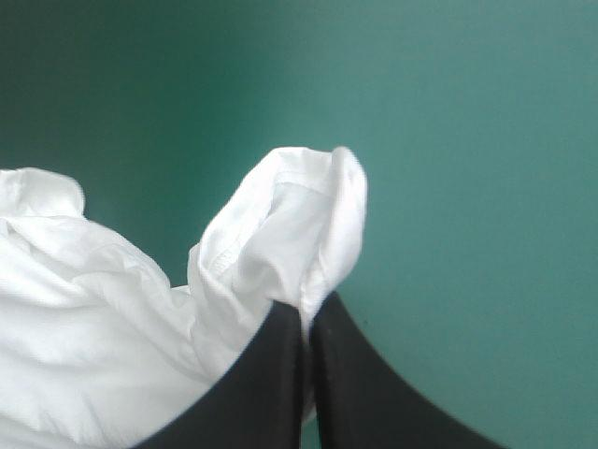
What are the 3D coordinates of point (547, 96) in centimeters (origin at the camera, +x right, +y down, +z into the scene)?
(24.8, -10.6, 46.5)

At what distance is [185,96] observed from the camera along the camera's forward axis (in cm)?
50.6

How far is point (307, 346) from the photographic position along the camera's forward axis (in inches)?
4.30

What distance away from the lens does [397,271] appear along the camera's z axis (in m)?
0.432

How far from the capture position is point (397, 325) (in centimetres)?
41.7

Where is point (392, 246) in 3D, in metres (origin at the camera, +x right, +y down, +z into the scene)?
(0.090, 0.041, 0.439)

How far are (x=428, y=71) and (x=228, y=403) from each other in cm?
47.2

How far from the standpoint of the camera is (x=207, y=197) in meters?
0.468

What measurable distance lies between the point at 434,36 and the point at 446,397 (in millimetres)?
357

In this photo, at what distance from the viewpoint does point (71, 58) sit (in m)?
0.535

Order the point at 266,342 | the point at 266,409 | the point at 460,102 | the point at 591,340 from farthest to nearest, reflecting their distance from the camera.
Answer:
the point at 460,102, the point at 591,340, the point at 266,342, the point at 266,409

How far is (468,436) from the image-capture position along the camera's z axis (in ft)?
0.199

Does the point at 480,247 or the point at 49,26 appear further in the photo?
the point at 49,26

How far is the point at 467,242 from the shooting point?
433mm

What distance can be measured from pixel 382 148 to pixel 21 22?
455 millimetres

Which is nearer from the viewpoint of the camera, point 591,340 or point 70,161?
point 591,340

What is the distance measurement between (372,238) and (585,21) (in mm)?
317

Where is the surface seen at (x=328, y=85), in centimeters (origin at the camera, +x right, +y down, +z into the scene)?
(3.3, -12.5, 49.4)

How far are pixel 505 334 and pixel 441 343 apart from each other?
56 mm

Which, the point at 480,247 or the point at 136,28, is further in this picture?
the point at 136,28

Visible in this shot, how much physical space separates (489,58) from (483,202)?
15.6 centimetres

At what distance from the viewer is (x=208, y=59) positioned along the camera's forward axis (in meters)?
0.518

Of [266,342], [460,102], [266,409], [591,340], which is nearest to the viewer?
[266,409]
